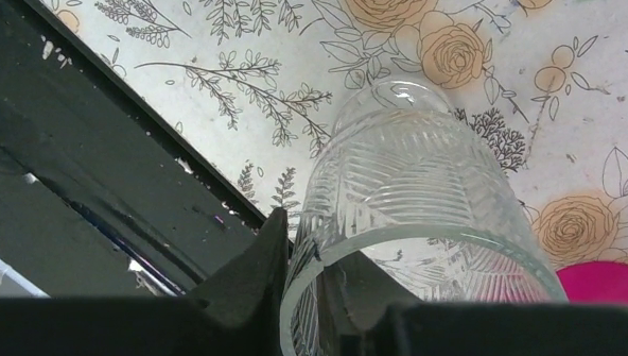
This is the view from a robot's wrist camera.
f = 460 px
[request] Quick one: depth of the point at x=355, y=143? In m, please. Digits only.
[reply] 0.140
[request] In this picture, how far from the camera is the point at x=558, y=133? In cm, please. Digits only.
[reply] 20.3
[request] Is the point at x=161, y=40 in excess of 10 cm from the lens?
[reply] yes
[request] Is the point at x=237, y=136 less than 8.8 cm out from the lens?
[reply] no
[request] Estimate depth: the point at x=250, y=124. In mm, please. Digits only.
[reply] 210
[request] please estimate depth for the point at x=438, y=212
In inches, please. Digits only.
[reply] 4.0
